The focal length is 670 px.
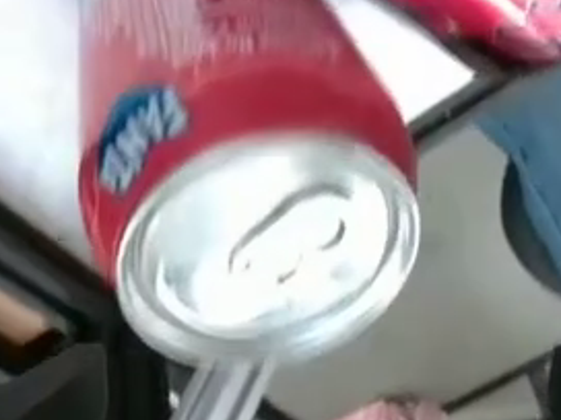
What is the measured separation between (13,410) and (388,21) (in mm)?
191

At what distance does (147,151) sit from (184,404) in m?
0.169

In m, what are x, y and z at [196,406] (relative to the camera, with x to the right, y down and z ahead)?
(-0.032, 0.074, 0.246)

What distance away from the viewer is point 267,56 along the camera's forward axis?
11.1cm

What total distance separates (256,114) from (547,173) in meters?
0.422

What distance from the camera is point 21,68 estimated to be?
0.682 feet

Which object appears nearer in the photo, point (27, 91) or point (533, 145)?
point (27, 91)

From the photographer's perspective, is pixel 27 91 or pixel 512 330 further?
pixel 512 330

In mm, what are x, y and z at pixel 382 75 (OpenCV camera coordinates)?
(37, -48, 246)

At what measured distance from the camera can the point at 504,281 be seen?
158.3 cm

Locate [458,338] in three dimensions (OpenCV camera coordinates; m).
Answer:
(0.455, 0.332, 1.704)

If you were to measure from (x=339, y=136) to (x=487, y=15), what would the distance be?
73mm

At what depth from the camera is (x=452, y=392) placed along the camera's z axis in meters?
1.881

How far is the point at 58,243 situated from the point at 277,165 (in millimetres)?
174

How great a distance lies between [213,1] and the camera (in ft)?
0.416

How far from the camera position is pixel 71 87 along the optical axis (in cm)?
21.5

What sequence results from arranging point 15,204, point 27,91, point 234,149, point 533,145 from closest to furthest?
point 234,149 → point 27,91 → point 15,204 → point 533,145

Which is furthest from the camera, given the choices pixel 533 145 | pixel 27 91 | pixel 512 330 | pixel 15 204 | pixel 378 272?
pixel 512 330

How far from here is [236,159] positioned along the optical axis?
0.102 m

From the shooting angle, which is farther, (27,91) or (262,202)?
(27,91)

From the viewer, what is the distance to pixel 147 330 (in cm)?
11.8

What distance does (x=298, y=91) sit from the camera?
10.7cm

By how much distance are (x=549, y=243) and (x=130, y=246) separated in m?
0.491
